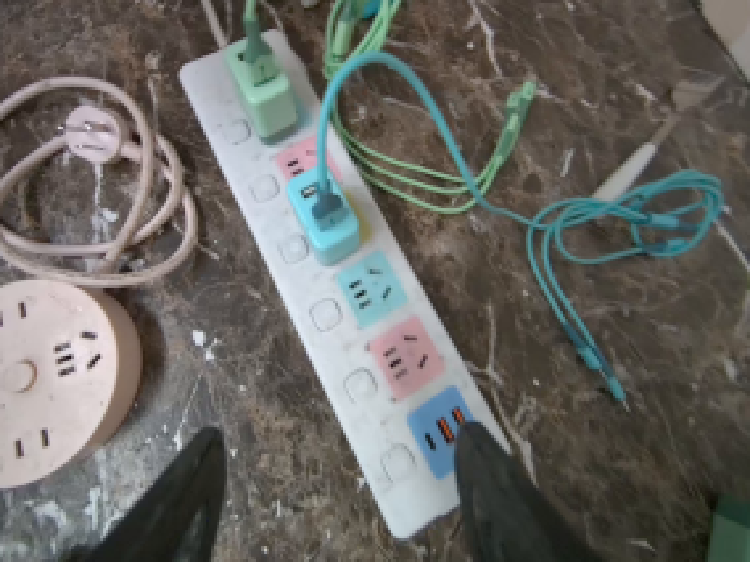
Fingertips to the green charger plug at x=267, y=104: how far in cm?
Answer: 16.4 centimeters.
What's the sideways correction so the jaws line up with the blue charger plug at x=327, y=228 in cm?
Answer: 0.4 centimeters to the left.
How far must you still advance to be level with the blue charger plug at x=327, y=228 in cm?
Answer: 10.1 centimeters.
